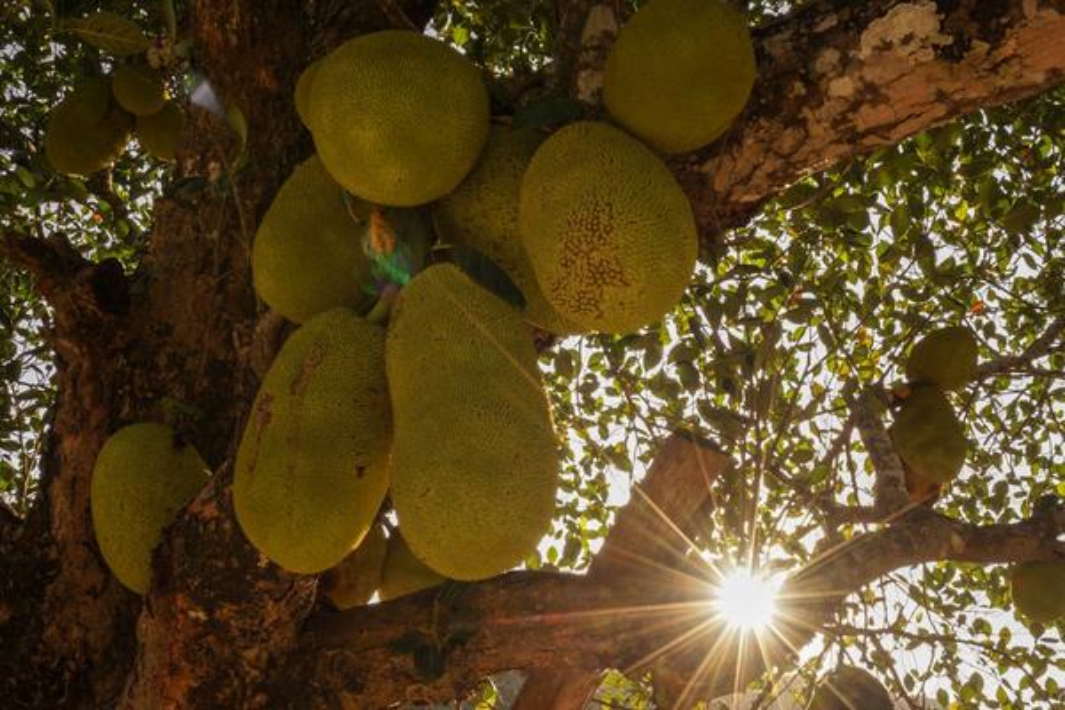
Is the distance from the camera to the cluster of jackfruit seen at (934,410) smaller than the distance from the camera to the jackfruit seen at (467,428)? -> No.
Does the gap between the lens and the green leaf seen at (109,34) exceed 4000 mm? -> No.
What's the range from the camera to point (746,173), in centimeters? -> 226.5 cm.
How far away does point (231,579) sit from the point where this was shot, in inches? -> 87.1 in.
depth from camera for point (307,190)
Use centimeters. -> 232.6 cm.
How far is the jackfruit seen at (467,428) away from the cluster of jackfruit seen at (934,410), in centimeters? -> 180.4 cm.
